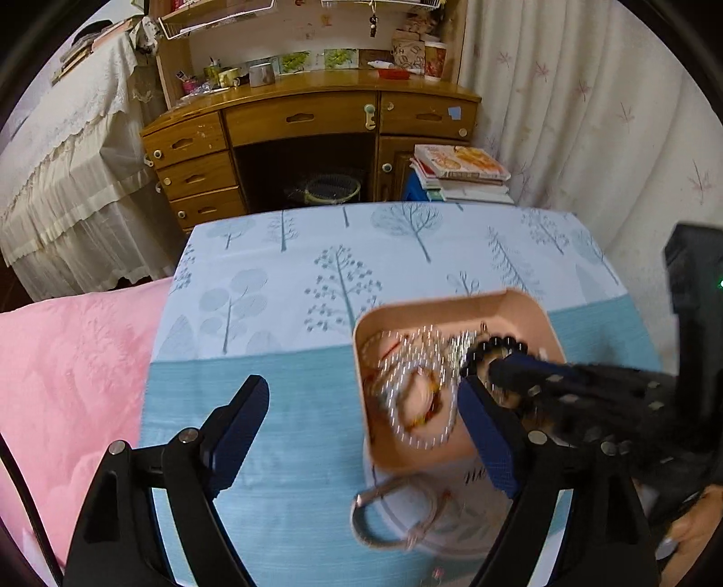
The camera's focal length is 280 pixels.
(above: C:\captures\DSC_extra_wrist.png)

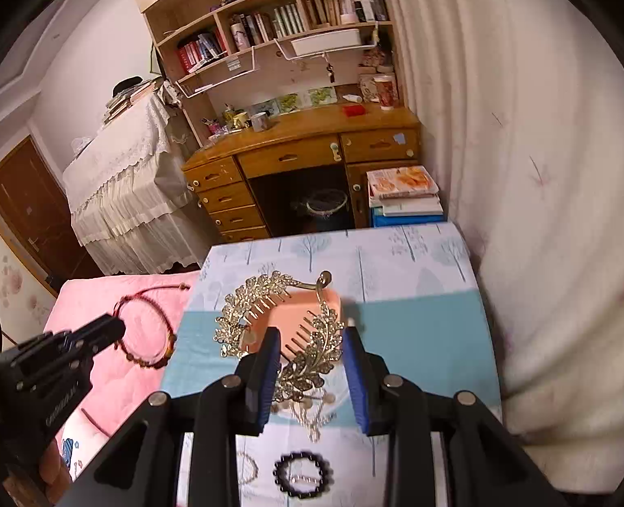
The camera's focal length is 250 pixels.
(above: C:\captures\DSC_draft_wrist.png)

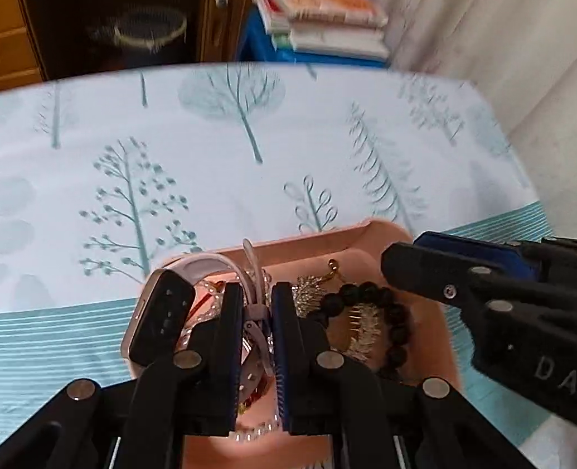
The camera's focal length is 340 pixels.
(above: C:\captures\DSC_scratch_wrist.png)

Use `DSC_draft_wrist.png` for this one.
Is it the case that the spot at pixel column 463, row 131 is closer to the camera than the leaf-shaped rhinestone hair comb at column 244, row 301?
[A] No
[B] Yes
A
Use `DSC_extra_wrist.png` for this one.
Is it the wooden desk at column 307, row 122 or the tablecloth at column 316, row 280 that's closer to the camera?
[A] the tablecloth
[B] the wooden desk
A
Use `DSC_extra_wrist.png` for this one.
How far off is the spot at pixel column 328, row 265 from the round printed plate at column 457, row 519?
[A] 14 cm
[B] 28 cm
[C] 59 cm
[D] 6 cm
B
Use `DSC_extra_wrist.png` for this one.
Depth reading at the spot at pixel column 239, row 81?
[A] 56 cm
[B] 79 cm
B
